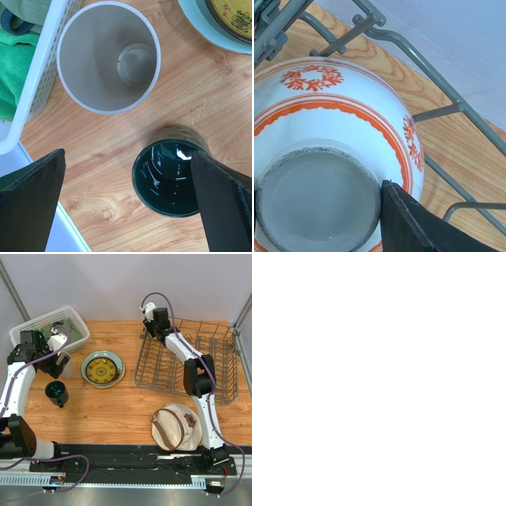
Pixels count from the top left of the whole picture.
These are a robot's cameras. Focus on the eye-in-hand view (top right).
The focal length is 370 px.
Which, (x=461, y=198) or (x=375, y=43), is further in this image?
(x=461, y=198)

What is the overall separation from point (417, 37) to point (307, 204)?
0.15 meters

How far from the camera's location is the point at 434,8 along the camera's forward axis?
223 mm

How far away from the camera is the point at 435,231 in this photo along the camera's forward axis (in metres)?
0.10

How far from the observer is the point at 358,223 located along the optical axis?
5.32 inches

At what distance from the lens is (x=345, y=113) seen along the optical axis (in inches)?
5.70

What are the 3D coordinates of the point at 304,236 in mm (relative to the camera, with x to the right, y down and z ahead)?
(-28, 41, 133)

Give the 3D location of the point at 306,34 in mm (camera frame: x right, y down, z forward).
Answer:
(-49, -59, 239)

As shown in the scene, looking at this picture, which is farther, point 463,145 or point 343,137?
point 463,145

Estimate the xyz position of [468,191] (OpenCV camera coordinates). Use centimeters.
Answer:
(6.7, 5.1, 30.0)

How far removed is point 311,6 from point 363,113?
126mm

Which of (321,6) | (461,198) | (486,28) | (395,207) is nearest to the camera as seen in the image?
(395,207)

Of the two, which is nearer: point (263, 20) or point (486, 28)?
point (263, 20)

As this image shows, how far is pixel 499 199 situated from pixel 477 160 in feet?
0.13

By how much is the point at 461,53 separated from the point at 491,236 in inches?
5.95

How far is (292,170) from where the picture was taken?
0.13m

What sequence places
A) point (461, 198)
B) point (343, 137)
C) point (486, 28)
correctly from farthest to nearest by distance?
1. point (461, 198)
2. point (486, 28)
3. point (343, 137)

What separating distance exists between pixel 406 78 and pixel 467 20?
0.07 meters

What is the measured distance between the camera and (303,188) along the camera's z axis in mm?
131

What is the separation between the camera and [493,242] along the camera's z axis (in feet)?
1.02

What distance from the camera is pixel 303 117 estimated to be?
0.14m

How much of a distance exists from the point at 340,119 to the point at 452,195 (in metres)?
0.17

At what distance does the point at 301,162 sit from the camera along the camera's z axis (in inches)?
5.09
